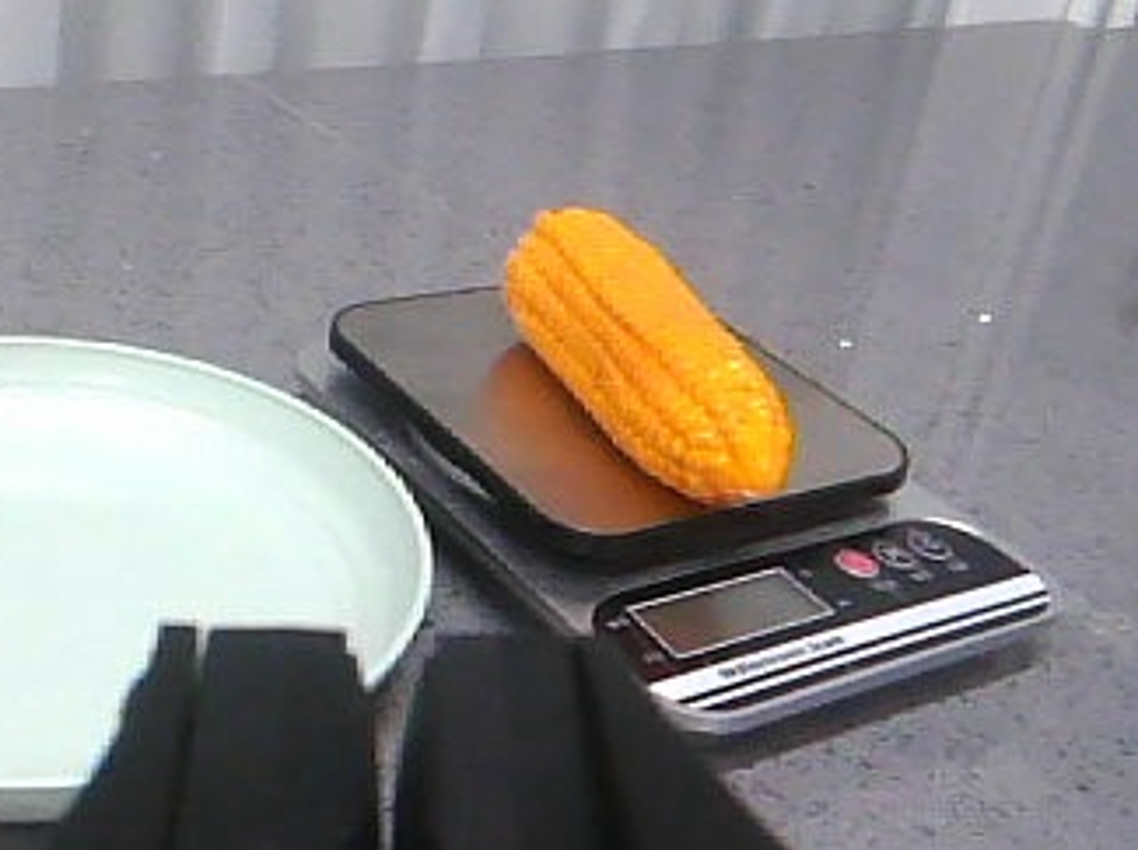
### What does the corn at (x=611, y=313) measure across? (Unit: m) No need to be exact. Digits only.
0.05

